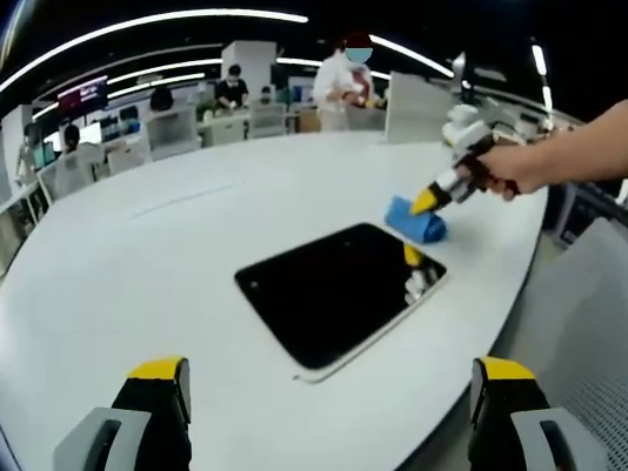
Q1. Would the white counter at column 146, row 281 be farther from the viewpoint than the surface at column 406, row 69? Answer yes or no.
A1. No

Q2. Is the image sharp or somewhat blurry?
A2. The image is somewhat blurry, with little fine detail visible in the background.

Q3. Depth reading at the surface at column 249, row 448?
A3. 12.4 cm

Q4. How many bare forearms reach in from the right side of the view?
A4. One bare forearm reaches in from the right.

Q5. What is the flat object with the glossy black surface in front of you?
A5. It looks like a tablet or similar flat panel with a shiny black face.

